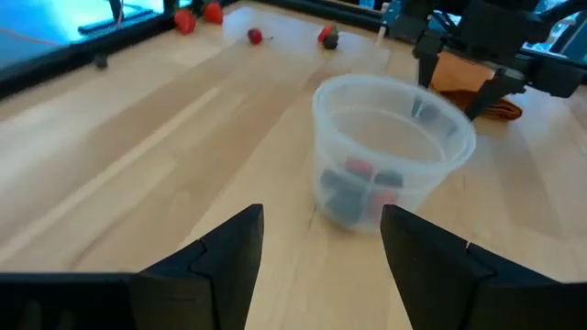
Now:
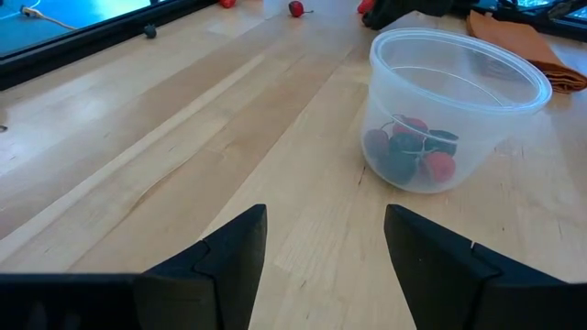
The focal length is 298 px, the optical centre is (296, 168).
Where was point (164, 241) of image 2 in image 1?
hidden
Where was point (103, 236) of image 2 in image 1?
hidden
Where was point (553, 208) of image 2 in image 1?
[490, 240]
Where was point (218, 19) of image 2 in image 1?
[175, 47]
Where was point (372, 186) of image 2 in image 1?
[323, 227]
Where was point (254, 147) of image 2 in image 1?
[205, 189]
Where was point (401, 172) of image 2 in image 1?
[348, 215]
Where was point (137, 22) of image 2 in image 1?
[85, 52]
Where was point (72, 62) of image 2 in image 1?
[10, 97]
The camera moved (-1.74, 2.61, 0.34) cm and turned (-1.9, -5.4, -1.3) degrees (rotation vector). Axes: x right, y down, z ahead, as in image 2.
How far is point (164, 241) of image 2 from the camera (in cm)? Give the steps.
In image 1: hidden, so can't triangulate
Depth by eye ~ 17.9 cm
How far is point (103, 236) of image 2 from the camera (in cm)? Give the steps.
In image 1: hidden, so can't triangulate
Depth by eye ~ 17.7 cm
